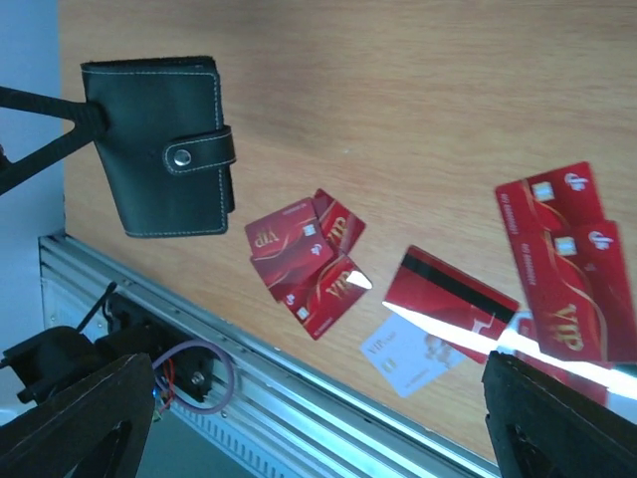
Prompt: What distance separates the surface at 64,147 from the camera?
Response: 219mm.

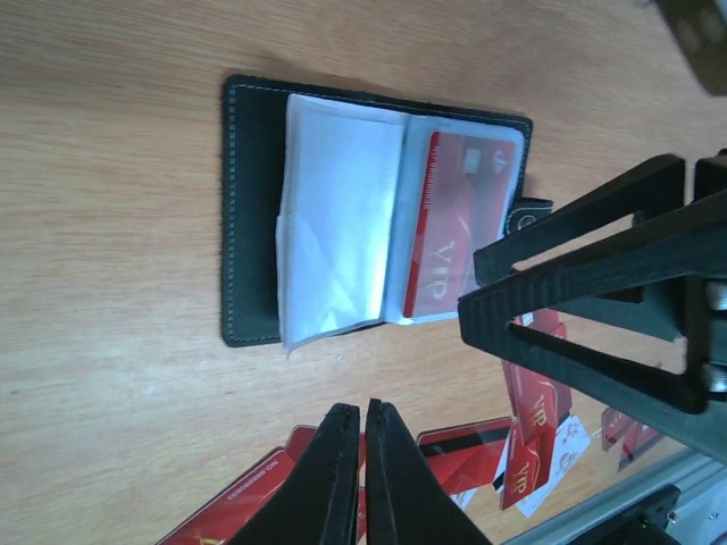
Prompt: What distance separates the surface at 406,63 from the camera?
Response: 185mm.

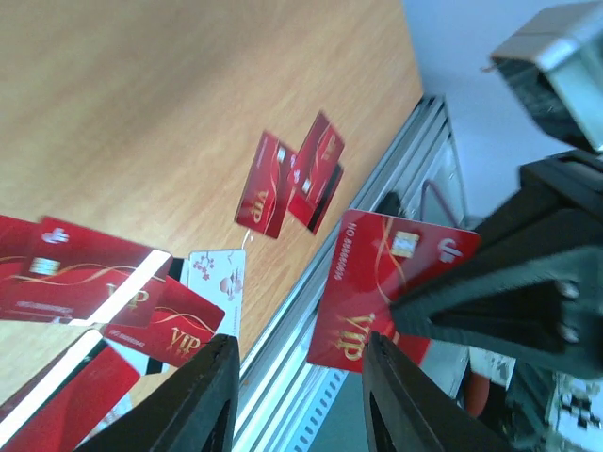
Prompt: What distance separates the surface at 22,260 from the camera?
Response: 199mm.

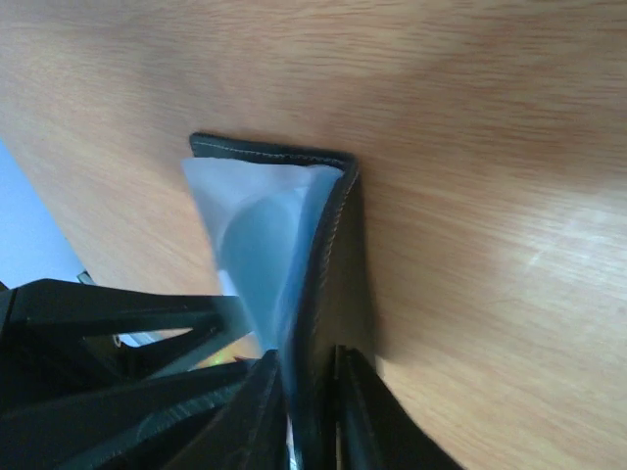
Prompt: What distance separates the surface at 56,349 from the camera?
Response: 133mm.

